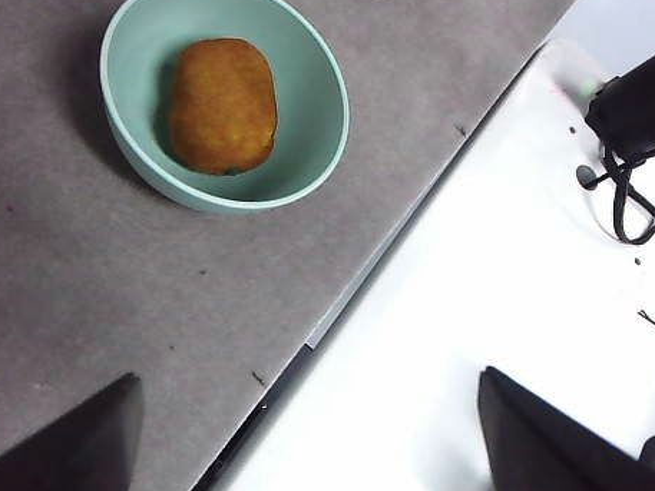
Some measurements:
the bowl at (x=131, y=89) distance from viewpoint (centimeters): 32.6
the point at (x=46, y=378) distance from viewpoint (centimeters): 28.0
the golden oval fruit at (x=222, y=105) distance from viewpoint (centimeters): 30.7
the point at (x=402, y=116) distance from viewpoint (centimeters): 41.6
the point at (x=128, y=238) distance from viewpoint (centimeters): 31.4
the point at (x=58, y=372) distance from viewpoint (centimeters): 28.3
